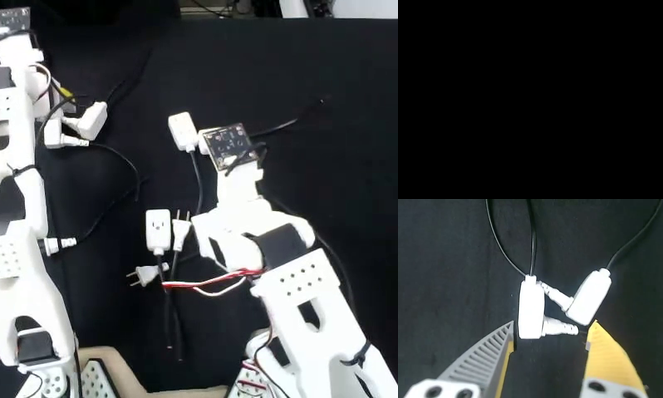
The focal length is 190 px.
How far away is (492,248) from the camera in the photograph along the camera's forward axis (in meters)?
0.189

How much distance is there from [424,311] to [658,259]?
0.239 metres

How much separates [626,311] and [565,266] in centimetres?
7.5

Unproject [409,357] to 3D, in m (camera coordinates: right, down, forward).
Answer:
(-0.121, 0.064, 0.196)

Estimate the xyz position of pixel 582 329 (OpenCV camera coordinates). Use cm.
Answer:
(5.7, 3.3, 19.0)

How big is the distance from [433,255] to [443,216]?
0.041 m

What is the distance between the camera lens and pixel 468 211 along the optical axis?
0.616ft

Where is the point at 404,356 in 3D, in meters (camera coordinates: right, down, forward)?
(-0.126, 0.063, 0.196)

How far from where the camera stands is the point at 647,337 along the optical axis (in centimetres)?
18.9

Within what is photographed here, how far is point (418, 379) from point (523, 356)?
0.374 feet

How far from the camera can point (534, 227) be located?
187 millimetres

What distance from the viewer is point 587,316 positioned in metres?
0.157

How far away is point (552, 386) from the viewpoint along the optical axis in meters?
0.194

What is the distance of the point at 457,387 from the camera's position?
72 millimetres

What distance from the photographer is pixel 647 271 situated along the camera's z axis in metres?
0.186

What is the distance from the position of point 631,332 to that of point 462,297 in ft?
0.570

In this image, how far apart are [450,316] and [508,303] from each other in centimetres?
6.2

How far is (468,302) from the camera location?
0.191 metres
